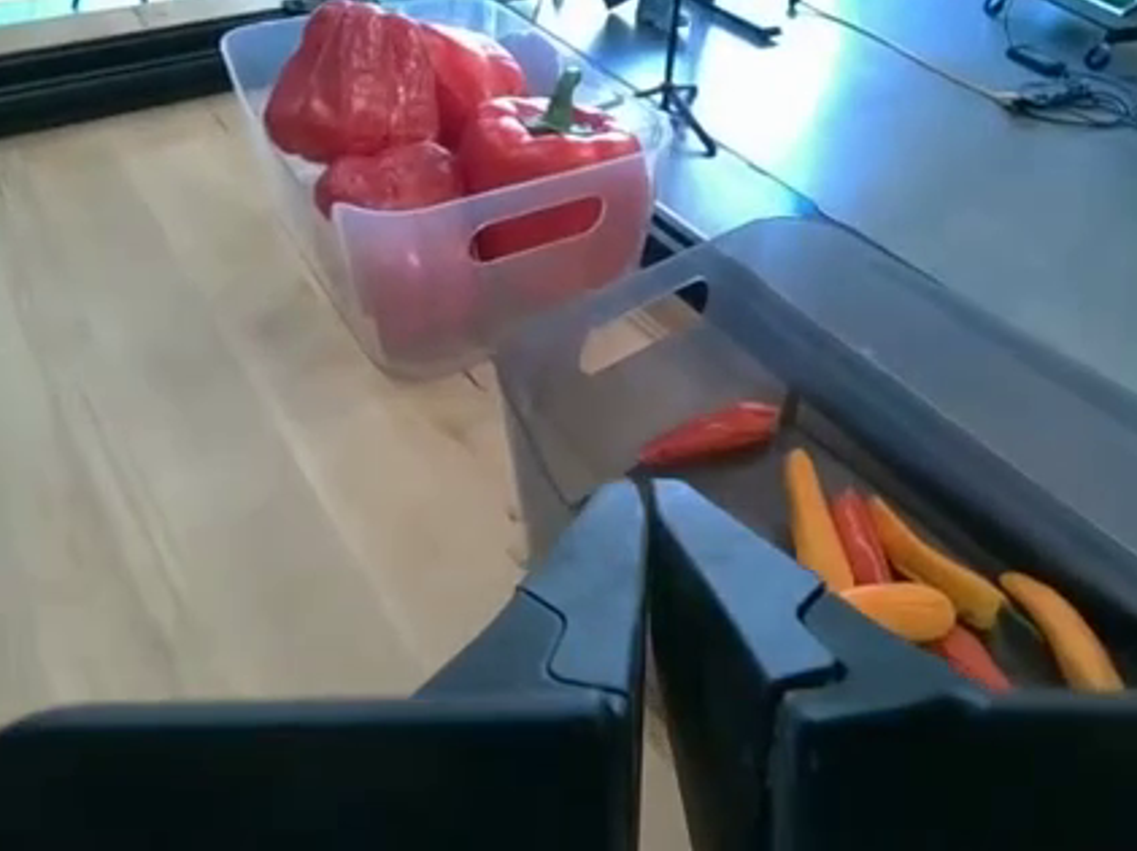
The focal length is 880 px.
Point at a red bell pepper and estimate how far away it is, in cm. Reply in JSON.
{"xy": [352, 106], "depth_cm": 35.5}
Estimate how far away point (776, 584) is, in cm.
7.5
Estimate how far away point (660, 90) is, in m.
2.699
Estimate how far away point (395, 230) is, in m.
0.300
